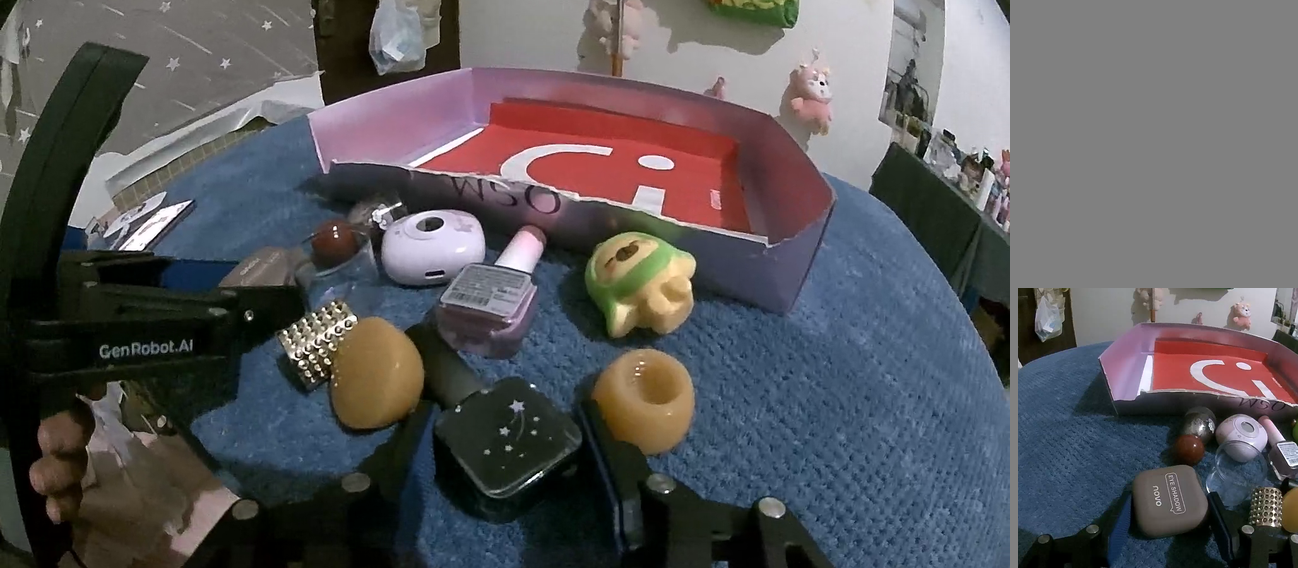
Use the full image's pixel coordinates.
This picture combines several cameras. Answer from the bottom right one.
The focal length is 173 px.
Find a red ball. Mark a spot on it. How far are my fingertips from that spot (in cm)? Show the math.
Where the fingertips would meet: pixel (1168, 497), depth ≈ 13.1 cm
Red ball: pixel (1189, 449), depth ≈ 13.2 cm
Forward = object depth - fingertip depth = 13.2 - 13.1 = 0.1 cm
Right of the fingertips ≈ 1.6 cm
Down from the fingertips ≈ -3.7 cm
Total distance = sqrt(forward^2 + right^2 + down^2) = sqrt(0.1^2 + 1.6^2 + (-3.7)^2) = 4.0 cm
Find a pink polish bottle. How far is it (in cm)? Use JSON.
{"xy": [1286, 455], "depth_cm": 13.2}
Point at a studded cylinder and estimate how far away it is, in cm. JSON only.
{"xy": [1265, 506], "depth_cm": 10.2}
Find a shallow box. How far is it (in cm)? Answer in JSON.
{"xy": [1125, 357], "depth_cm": 21.2}
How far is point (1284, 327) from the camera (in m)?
1.018
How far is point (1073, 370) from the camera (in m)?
0.273
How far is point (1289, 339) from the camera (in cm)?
97.1
